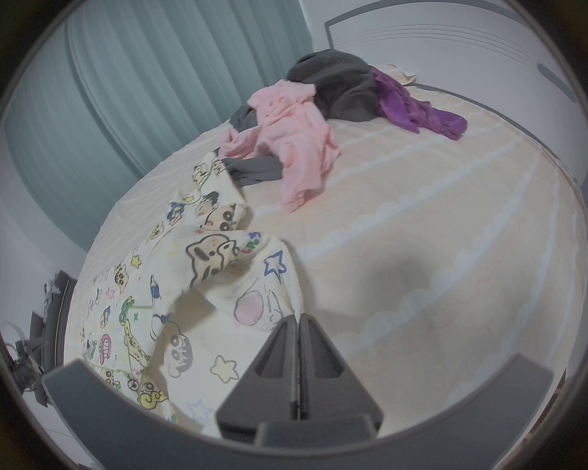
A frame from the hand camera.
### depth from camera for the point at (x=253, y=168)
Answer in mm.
212 mm.

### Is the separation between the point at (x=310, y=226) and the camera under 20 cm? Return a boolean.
True

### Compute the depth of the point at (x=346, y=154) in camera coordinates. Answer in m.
0.212 m.

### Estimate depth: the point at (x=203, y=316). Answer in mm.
119 mm.

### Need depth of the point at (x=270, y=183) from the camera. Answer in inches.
8.4 in.

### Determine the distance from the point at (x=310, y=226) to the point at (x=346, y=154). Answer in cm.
14.2 cm.

